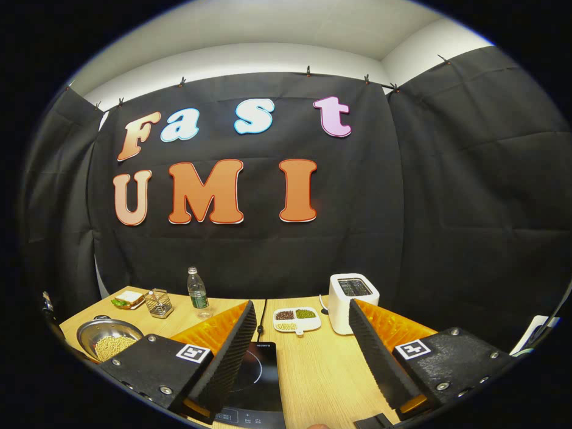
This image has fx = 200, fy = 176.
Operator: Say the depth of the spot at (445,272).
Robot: 60.4 cm.
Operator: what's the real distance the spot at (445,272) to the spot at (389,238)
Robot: 36.0 cm.
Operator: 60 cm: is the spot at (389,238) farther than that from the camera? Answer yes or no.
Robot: Yes.
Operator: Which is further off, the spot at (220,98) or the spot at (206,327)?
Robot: The spot at (220,98).
